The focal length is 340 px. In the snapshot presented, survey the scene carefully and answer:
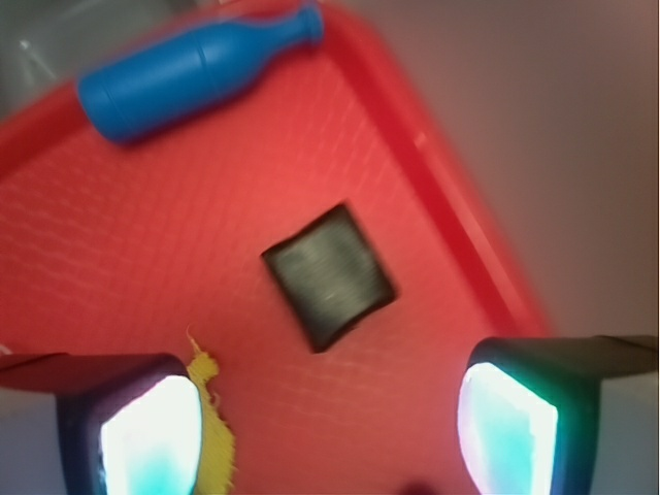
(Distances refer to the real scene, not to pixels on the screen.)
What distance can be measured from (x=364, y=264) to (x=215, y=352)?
8.2cm

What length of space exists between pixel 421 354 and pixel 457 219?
0.227ft

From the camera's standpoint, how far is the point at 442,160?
168 millimetres

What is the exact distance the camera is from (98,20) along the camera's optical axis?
17.4 cm

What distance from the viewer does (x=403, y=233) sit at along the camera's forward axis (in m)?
0.17

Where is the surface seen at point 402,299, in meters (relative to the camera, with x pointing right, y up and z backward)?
(0.044, -0.023, -0.169)

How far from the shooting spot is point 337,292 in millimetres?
147

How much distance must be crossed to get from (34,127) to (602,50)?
0.34 metres

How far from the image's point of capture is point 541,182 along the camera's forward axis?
18.0 centimetres

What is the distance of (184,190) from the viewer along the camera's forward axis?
167 millimetres

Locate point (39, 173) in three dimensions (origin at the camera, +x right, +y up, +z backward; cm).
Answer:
(-14.0, 4.0, -16.3)

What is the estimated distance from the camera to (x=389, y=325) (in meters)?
0.17

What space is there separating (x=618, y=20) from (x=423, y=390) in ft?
0.91

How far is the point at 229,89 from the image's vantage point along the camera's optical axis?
6.13 inches

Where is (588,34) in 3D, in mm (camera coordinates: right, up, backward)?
(177, 140, -193)

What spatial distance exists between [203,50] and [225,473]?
192 mm

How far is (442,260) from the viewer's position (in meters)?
0.17

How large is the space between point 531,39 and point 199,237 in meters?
0.22
